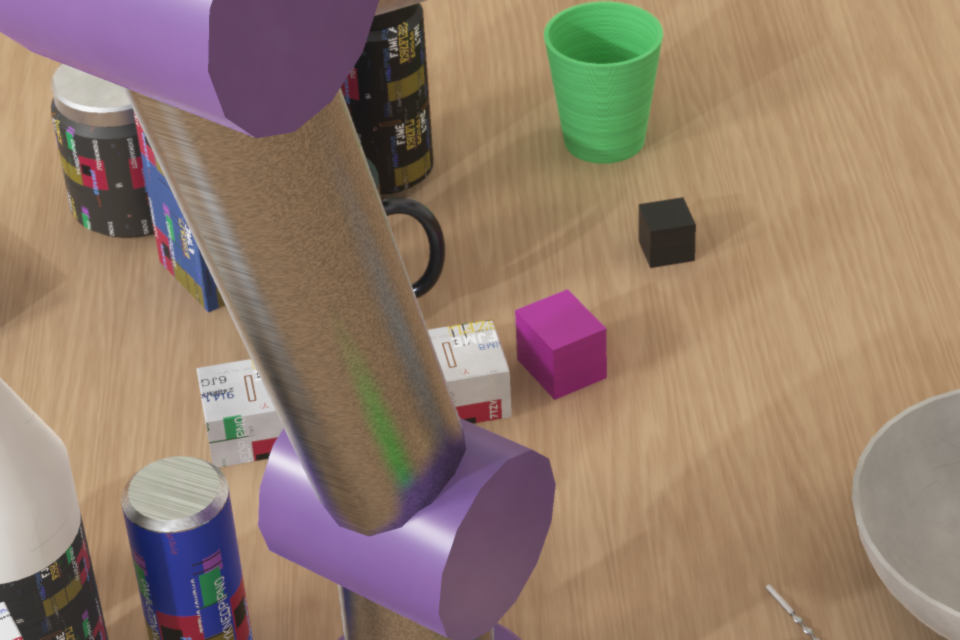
the cup located at 603,92 depth from viewpoint (m): 1.48
estimated 3D distance, the cup located at 603,92 to the block located at 666,232 (m): 0.12
more remote of the spot at pixel 573,133 and the spot at pixel 4,617: spot at pixel 573,133
the block located at 666,232 depth estimate (m): 1.42
the spot at pixel 716,173 depth from viewpoint (m): 1.51
lens-to-spot at pixel 218,573 distance (m): 1.12
